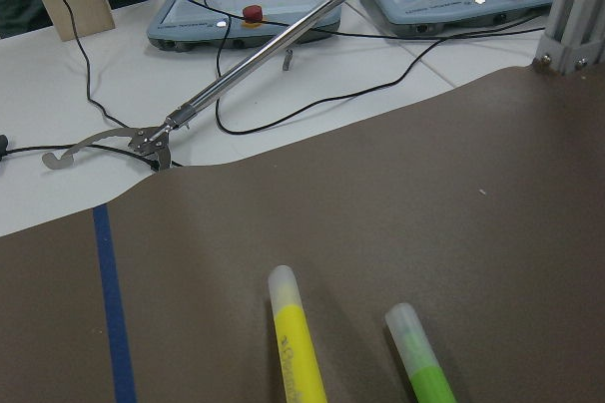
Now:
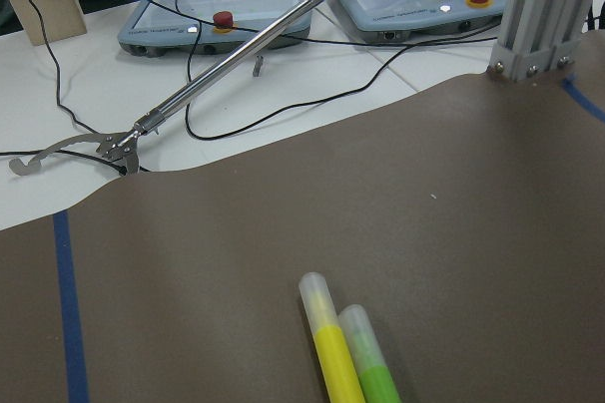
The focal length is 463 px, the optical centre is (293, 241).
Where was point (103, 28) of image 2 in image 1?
[131, 23]
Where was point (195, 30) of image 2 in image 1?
[224, 24]
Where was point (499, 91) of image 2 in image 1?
[546, 84]
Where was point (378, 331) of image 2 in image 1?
[430, 330]
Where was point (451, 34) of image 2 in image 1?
[485, 27]
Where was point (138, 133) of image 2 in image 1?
[169, 127]
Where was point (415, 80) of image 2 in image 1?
[450, 74]
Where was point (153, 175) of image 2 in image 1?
[188, 169]
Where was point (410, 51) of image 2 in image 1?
[444, 44]
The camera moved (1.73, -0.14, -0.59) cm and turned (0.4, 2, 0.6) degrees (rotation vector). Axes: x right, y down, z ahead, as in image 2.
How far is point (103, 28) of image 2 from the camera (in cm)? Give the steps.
Match in image 1: (131, 23)
Lens distortion: small
Corrected for the turn = (131, 23) rotated by (-0.4, -2, -0.6) degrees = (111, 26)
Parallax in x = 111 - 103 = 8 px, too small to triangulate
Depth by eye ≈ 80.8 cm
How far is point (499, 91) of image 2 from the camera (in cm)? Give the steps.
Match in image 1: (546, 84)
Lens distortion: small
Corrected for the turn = (546, 84) rotated by (-0.4, -2, -0.6) degrees = (523, 88)
Parallax in x = 523 - 499 = 24 px
Pixels from centre = 523 - 293 = 230 px
Depth = (focal length * move right - pixels from centre * move ahead) / parallax = (463 * 1.73 - 230 * (-0.59)) / 24 = (800.99 - (-135.7)) / 24 = 936.69 / 24 = 39.0 cm
